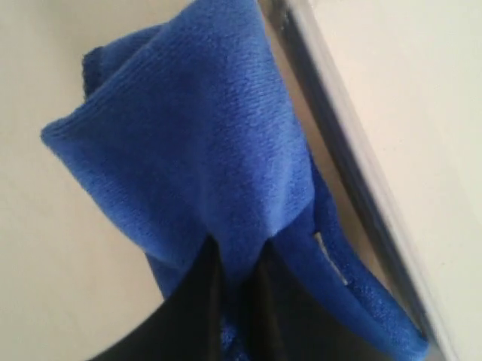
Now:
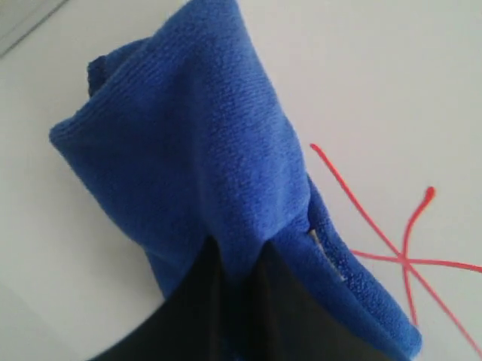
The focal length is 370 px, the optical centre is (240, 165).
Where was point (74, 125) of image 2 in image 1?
moved
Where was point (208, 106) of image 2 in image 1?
moved
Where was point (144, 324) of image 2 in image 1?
on the gripper
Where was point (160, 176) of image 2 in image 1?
moved
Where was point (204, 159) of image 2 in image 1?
moved
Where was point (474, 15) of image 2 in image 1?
out of view
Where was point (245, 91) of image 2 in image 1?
moved
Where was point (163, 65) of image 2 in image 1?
moved
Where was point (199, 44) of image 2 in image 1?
moved
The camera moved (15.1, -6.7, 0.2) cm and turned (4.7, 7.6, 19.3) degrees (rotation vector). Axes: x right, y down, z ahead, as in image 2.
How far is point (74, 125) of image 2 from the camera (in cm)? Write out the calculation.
In image 1: it moved, so can't triangulate
Depth by eye ≈ 11.8 cm
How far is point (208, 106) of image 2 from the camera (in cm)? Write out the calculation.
In image 1: it moved, so can't triangulate
Depth by eye ≈ 11.0 cm
